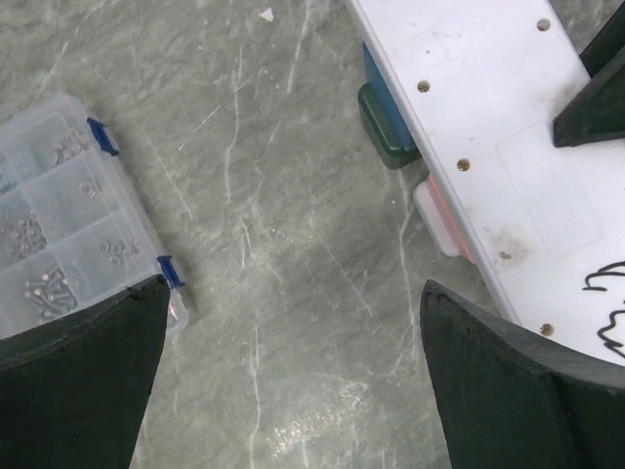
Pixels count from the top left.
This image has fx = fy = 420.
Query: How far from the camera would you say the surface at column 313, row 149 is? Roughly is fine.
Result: From the lens, the surface at column 313, row 149 is about 352 mm away.
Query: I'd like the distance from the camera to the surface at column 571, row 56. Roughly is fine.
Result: Relative to the camera, the surface at column 571, row 56 sits at a depth of 191 mm.
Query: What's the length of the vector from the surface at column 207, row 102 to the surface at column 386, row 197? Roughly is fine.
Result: The 3D distance between the surface at column 207, row 102 and the surface at column 386, row 197 comes to 171 mm.
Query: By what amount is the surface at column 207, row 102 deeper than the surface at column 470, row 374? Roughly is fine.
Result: Relative to the surface at column 470, row 374, the surface at column 207, row 102 is further back by 256 mm.
